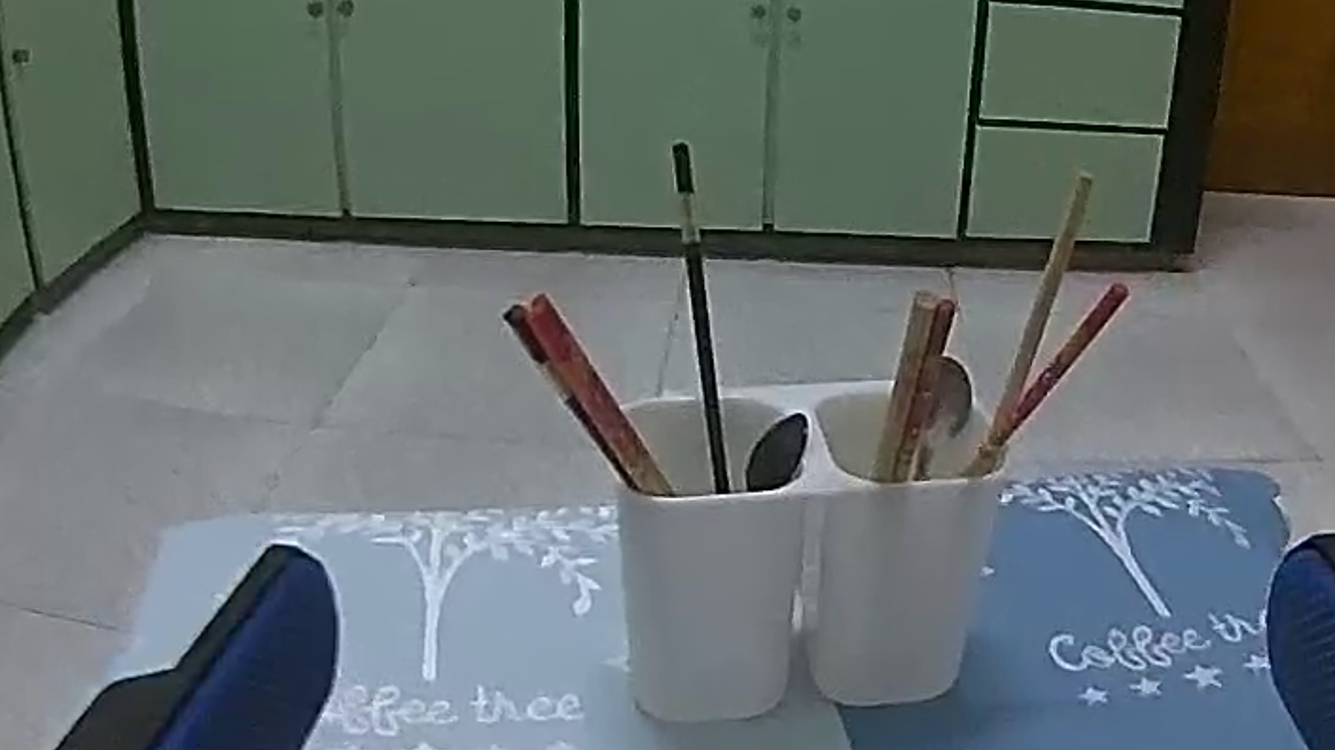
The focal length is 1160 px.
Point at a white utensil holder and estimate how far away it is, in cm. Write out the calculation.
Location: (711, 571)
Edge pixels: (619, 554), (800, 569)
Apparent size = sqrt((800 - 619)**2 + (569 - 554)**2) = 182 px
Real size ~ 6.8 cm
Depth = focal length * real size / apparent size = 1160 * 6.8 / 182 = 43.3 cm
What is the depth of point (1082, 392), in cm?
176.5
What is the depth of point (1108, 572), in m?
0.55
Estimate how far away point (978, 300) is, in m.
2.07
